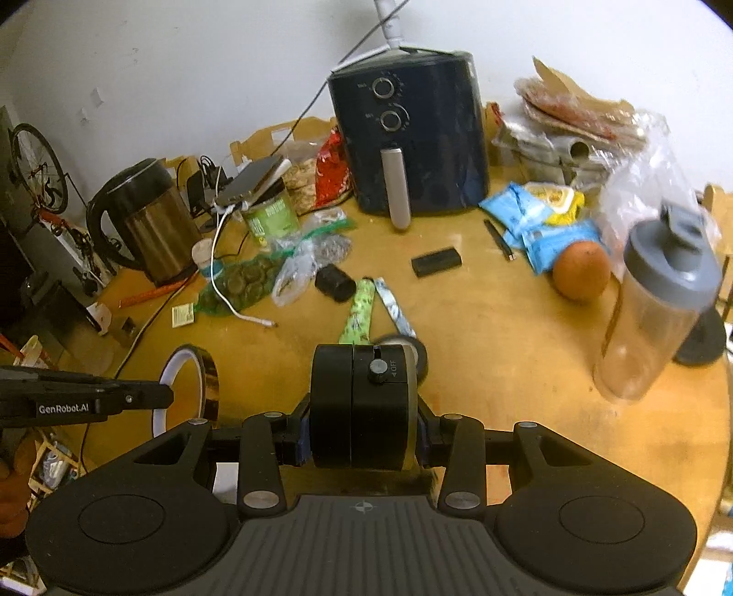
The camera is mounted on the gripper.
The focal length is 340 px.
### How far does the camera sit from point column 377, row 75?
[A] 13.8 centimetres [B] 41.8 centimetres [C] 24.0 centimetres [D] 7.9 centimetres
B

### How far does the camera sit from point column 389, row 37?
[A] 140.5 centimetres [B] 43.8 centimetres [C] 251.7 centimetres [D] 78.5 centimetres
B

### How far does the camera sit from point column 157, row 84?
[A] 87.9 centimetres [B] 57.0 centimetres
A

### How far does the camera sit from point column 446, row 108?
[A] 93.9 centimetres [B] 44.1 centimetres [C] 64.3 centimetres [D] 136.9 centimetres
B

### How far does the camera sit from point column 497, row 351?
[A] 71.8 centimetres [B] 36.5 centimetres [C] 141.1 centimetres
B

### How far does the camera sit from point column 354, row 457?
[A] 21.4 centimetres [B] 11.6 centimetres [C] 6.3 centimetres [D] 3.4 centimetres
B

